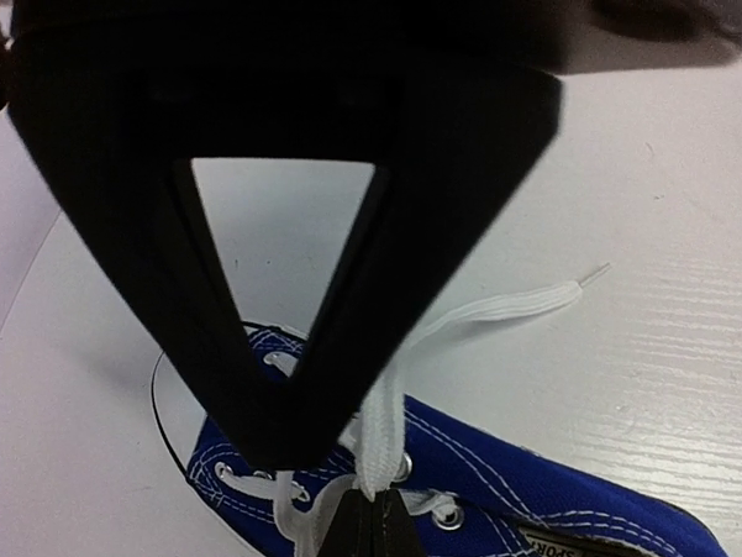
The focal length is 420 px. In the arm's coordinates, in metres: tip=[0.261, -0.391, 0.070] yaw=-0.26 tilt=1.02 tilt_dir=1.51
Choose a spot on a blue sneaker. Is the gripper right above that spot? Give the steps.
Blue sneaker: pixel (491, 524)
Going straight down, the gripper lands at: (431, 505)
Offset right in the image ≈ 0.026 m
Offset up in the image ≈ -0.009 m
Image right, in the arm's axes = (cos(yaw), sin(yaw)) = (cos(-0.26), sin(-0.26)) = (0.966, -0.257)
Image up, in the arm's axes = (-sin(yaw), cos(yaw)) = (0.257, 0.966)
Move = offset right · image right + offset up · image up = 0.026 · (0.966, -0.257) + (-0.009) · (0.257, 0.966) = (0.023, -0.015) m
Target = tip + move = (0.261, -0.391) + (0.023, -0.015) = (0.284, -0.406) m
Distance to move = √(0.023² + (-0.015)²) = 0.027 m
Lined up (within 0.02 m)? 0.027 ≥ 0.02, so no
